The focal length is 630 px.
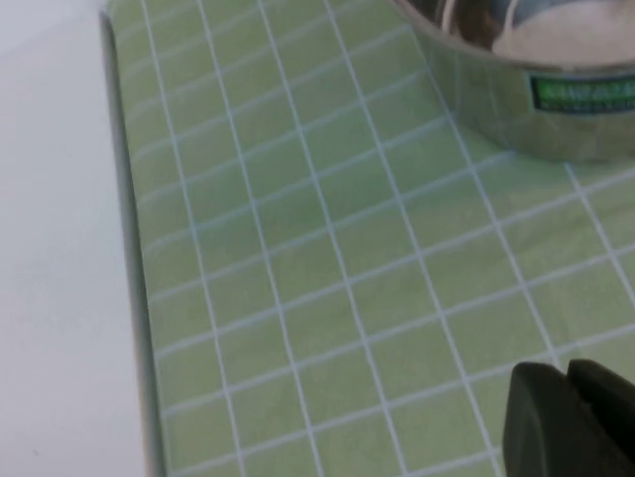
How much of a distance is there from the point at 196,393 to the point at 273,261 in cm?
10.6

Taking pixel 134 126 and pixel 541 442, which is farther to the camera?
pixel 134 126

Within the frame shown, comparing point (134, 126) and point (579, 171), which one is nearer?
point (579, 171)

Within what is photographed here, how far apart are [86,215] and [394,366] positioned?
299 mm

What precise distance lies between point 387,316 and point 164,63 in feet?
1.037

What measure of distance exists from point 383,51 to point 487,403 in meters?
0.266

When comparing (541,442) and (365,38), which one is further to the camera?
(365,38)

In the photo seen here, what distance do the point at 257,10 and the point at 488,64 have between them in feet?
0.975

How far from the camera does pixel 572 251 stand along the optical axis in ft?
1.231

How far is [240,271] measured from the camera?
45.7 centimetres

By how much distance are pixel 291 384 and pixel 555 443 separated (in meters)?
0.339

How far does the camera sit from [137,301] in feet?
1.591

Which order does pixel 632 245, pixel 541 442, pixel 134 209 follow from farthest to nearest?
pixel 134 209, pixel 632 245, pixel 541 442

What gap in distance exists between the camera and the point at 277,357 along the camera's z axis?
1.386 ft

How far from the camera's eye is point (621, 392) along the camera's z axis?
0.097m

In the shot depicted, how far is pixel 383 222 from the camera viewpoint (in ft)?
1.404

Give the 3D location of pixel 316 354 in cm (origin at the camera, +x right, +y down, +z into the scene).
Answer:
(0.0, 7.7, 41.3)

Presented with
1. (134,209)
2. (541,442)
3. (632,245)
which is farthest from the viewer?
(134,209)

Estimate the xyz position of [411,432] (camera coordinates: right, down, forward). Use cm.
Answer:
(5.6, 11.6, 37.4)

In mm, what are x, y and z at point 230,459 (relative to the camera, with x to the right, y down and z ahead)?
(-57, 145, 411)

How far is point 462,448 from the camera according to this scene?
1.184ft

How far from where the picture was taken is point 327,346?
412 millimetres

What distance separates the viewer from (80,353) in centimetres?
48.7
